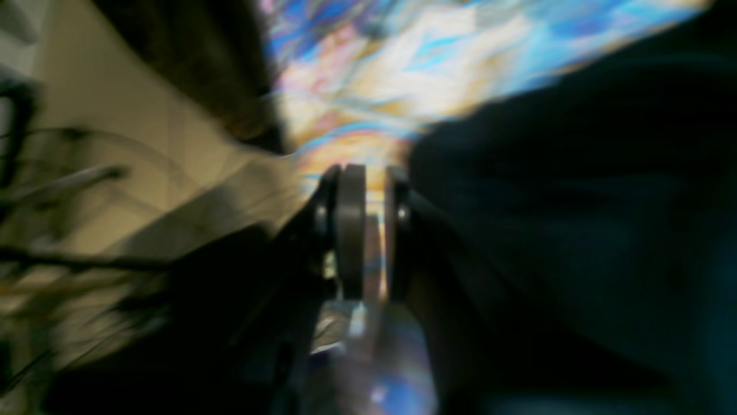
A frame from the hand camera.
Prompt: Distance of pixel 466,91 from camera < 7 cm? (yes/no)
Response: no

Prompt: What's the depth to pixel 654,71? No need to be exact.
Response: approx. 14 cm

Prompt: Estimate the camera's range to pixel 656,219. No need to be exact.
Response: approx. 13 cm

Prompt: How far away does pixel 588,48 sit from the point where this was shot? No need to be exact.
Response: approx. 15 cm

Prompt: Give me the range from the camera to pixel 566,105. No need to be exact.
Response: approx. 15 cm

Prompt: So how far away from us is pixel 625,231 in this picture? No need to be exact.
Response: approx. 14 cm

